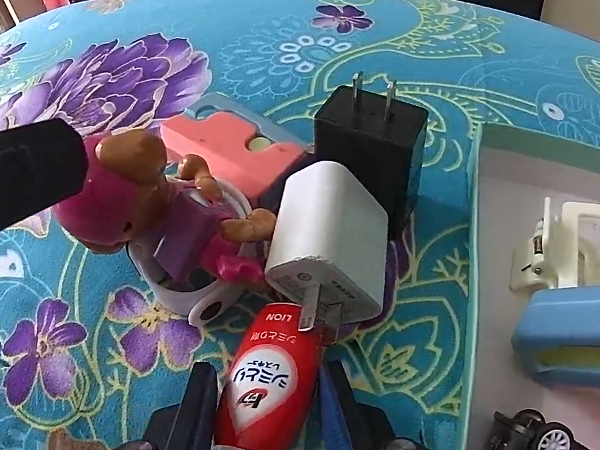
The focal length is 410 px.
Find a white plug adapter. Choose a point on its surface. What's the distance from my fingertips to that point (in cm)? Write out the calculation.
Where the fingertips would meet: pixel (266, 382), depth ~ 12.9 cm
White plug adapter: pixel (329, 242), depth ~ 12.2 cm
Ahead = object depth - fingertip depth = 12.2 - 12.9 = -0.7 cm
Right of the fingertips ~ 1.9 cm
Down from the fingertips ~ -4.5 cm
Total distance = sqrt(ahead**2 + right**2 + down**2) = sqrt((-0.7)**2 + 1.9**2 + (-4.5)**2) = 4.9 cm
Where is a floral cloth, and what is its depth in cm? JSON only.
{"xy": [48, 359], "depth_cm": 15.0}
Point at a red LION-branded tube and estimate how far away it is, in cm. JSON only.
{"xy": [266, 395], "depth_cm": 10.8}
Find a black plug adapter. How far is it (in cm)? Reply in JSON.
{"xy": [373, 134], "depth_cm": 13.2}
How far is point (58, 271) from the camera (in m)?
0.174
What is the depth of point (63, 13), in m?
0.367
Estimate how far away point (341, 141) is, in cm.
14.0
